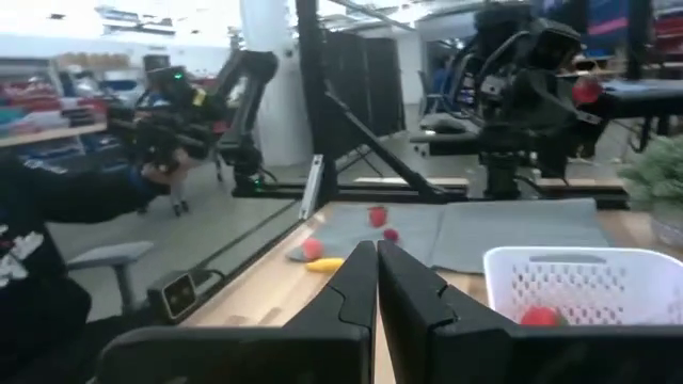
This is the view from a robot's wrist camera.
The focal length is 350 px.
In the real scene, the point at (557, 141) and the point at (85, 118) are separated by 122.6 inches, point to point.
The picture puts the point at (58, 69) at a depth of 124.9 inches.
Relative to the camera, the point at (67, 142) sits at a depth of 104.9 inches.
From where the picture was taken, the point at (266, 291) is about 18.3 inches away.
